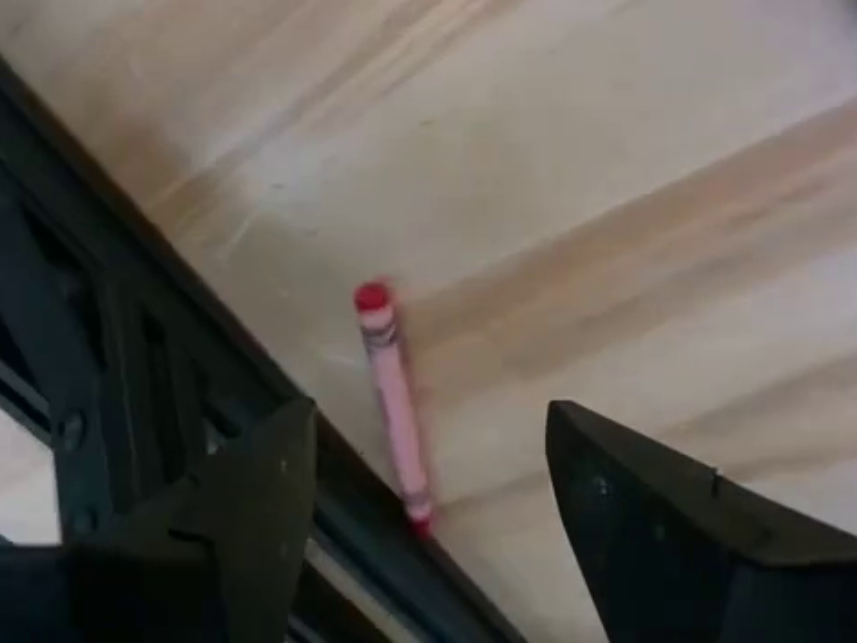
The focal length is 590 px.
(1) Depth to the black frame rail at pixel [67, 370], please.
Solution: 4.8 inches
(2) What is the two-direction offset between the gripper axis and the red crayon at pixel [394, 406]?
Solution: left by 0.3 inches, down by 0.8 inches
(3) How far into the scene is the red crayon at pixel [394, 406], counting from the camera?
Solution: 6.4 inches
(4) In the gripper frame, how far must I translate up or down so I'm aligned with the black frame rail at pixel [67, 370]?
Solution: up by 0.2 inches
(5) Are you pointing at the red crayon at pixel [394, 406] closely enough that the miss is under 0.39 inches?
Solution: no
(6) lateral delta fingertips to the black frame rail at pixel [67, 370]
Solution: left by 3.0 inches
